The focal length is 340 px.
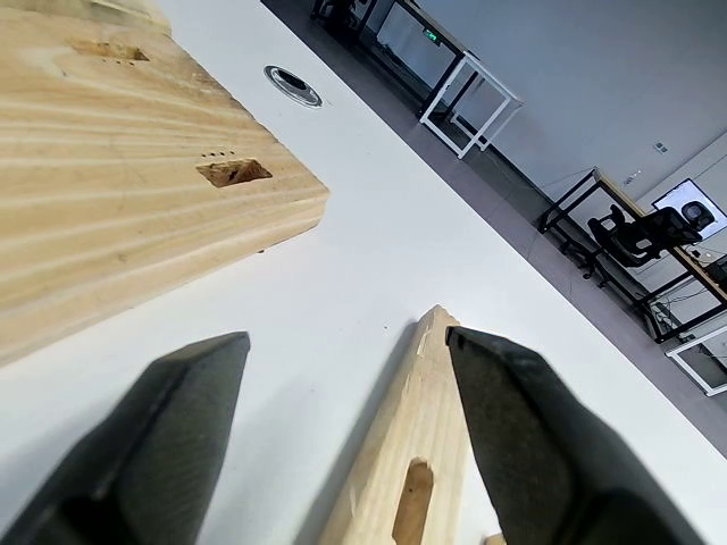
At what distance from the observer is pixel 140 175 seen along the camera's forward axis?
131 millimetres

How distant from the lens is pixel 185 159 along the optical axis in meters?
0.151

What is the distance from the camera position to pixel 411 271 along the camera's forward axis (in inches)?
9.93

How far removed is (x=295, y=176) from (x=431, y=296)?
12.3 centimetres

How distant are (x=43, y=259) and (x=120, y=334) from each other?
36mm

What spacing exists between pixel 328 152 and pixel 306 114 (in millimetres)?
54

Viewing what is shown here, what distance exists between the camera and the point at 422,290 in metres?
0.246

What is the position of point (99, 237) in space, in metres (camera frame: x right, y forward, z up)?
(-0.081, 0.108, 0.019)

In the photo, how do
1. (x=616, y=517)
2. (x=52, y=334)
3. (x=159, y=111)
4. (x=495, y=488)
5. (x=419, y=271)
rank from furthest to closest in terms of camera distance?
(x=419, y=271)
(x=159, y=111)
(x=52, y=334)
(x=495, y=488)
(x=616, y=517)

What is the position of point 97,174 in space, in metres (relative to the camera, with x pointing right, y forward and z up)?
(-0.092, 0.121, 0.043)

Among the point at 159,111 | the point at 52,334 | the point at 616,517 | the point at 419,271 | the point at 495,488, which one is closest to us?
the point at 616,517

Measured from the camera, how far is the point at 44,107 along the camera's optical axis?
0.125 meters

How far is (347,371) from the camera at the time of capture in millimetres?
164

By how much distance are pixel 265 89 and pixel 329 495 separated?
1.050 feet

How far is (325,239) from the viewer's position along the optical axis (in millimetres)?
218

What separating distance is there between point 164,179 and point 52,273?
0.191 ft

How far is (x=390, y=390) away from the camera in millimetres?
156

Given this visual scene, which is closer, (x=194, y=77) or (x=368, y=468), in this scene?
(x=368, y=468)

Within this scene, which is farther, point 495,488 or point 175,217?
point 175,217

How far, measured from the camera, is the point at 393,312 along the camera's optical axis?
0.211 meters

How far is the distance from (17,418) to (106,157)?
92 millimetres

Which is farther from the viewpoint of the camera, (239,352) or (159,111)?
(159,111)

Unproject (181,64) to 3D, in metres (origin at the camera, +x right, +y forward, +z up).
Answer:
(-0.103, 0.199, 0.135)
